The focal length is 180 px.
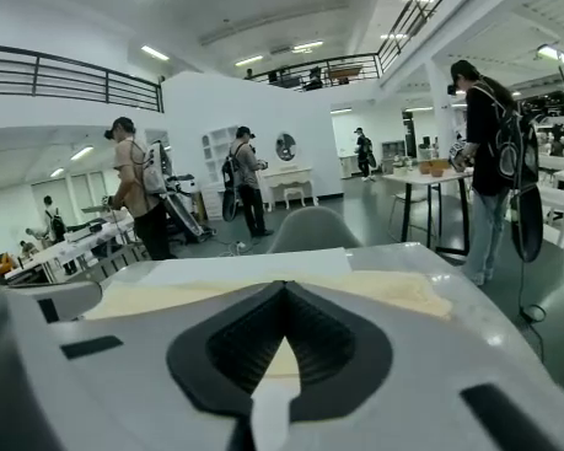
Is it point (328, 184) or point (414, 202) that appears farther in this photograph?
point (328, 184)

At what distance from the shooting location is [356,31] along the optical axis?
401.7cm

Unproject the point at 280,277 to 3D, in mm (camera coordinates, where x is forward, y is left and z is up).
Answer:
(525, 4, -145)

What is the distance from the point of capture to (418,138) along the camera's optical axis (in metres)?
5.34

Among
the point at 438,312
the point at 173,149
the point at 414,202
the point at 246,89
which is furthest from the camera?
the point at 173,149

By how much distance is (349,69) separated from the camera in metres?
3.86

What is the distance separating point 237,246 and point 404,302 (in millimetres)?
2277

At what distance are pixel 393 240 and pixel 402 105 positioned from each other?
556.6 cm

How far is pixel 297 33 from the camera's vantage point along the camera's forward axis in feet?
15.69

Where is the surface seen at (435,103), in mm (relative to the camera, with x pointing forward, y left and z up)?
(2068, -2536, 1855)

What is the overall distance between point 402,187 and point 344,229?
3.80m

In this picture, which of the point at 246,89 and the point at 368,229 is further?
the point at 246,89

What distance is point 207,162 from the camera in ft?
12.58

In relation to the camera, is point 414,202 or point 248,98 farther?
point 248,98

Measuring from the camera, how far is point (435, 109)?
2.13 meters

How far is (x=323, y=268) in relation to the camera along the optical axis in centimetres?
52.1

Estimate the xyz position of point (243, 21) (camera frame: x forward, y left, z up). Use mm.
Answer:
(3908, 1358, 6768)

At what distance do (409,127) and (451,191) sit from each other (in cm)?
441.8

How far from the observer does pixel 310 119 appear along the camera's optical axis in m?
3.33

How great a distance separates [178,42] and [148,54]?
4.447 feet

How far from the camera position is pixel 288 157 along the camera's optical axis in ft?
11.99

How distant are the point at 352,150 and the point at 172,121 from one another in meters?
5.26

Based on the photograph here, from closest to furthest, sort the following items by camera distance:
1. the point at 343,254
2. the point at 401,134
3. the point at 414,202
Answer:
the point at 343,254
the point at 414,202
the point at 401,134
